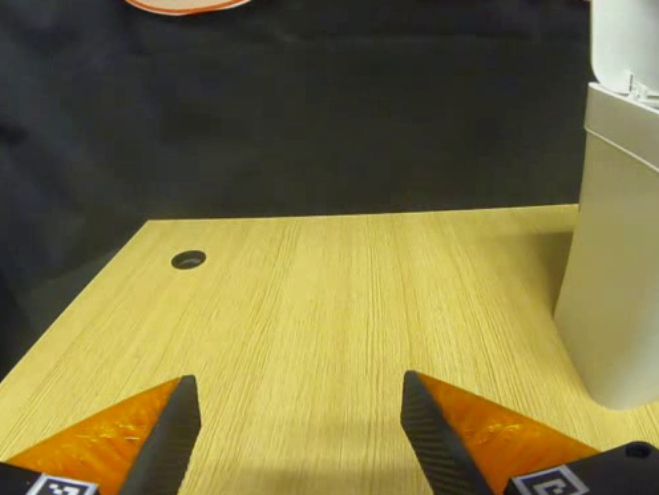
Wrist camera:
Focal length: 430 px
the desk @ 311,300 z distance from camera - 46.6 centimetres.
the spot at pixel 421,124 ↔ the desk @ 311,300 distance - 28.6 centimetres.
range the spot at pixel 45,250 to the spot at pixel 226,132 - 33.9 centimetres.
